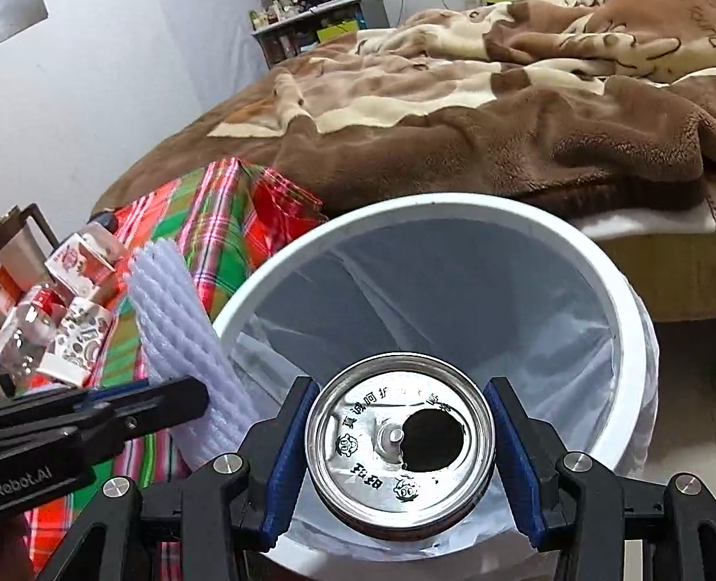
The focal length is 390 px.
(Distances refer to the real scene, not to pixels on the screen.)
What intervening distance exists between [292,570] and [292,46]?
100.00 inches

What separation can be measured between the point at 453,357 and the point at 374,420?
0.745 ft

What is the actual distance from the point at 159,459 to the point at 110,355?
0.132m

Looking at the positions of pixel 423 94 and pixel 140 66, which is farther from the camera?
pixel 140 66

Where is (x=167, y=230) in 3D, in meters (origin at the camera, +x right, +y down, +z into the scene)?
(-0.217, -0.067, 0.407)

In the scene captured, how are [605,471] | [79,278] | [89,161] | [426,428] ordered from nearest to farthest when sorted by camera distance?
[605,471] < [426,428] < [79,278] < [89,161]

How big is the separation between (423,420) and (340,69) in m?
1.133

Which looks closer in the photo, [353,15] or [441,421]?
[441,421]

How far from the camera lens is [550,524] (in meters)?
0.060

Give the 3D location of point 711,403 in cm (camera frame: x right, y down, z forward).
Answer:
(64.2, 21.2, 48.0)

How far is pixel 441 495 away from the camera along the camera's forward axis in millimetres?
84

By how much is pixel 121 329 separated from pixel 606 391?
34.8 centimetres

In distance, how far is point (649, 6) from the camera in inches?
17.29

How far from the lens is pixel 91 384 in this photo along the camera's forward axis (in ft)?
0.848

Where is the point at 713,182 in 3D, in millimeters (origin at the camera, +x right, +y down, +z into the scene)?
(452, -142, 335)

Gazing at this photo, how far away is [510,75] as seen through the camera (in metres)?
0.611

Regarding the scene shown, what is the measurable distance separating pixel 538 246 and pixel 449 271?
0.073 meters

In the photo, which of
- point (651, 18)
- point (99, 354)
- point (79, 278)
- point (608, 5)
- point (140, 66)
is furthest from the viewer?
point (140, 66)

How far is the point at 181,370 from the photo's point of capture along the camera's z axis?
0.157 metres

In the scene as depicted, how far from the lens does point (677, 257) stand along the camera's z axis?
35.3cm

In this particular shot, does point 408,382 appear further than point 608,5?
No

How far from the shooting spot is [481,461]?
3.46 inches

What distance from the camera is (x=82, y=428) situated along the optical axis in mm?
103
